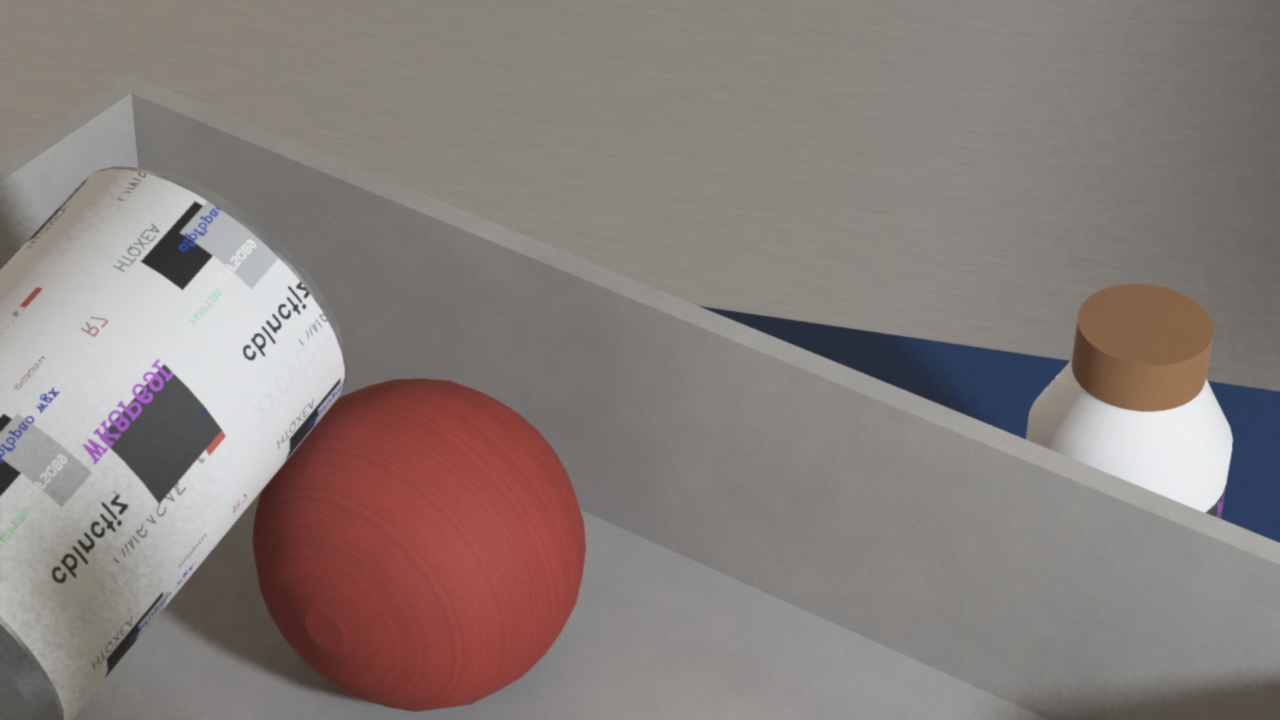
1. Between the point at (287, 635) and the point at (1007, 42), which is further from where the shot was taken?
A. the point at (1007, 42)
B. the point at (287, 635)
A
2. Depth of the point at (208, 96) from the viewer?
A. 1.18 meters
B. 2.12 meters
B
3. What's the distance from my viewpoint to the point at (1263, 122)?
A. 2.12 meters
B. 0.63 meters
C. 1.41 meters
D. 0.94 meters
A
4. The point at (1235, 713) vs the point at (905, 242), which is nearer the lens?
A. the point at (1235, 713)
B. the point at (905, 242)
A
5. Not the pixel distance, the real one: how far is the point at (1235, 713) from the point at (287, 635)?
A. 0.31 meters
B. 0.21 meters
B
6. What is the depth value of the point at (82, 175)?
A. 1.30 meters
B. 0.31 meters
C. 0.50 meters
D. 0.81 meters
D
